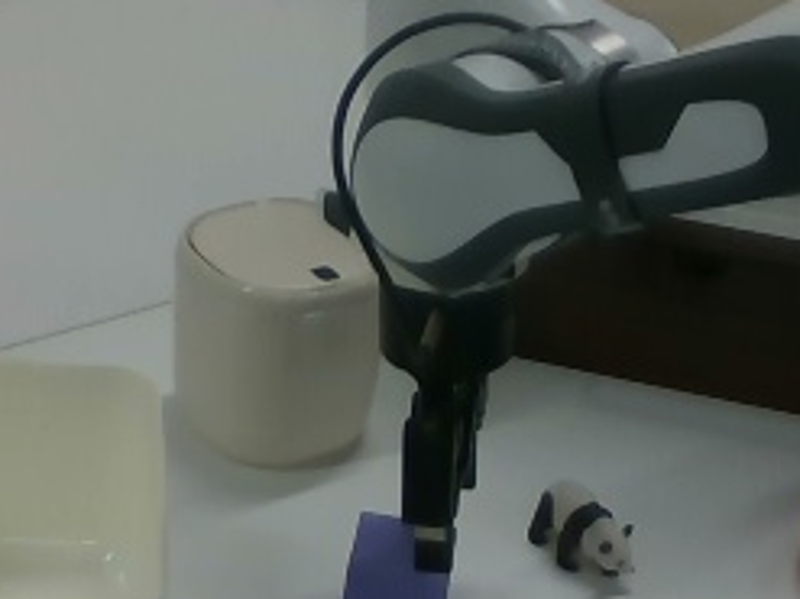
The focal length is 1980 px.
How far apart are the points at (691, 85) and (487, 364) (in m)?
0.303
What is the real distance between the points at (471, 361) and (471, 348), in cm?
0.8
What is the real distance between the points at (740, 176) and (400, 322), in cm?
30.3
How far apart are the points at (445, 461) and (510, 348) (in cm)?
7.4
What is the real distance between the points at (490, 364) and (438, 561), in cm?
11.5
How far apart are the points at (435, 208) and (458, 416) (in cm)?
22.0
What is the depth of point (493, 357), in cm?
104.8
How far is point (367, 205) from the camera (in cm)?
88.4
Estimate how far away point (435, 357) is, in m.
1.041
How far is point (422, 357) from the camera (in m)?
1.045
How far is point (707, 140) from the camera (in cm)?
76.8
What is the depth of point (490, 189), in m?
0.840
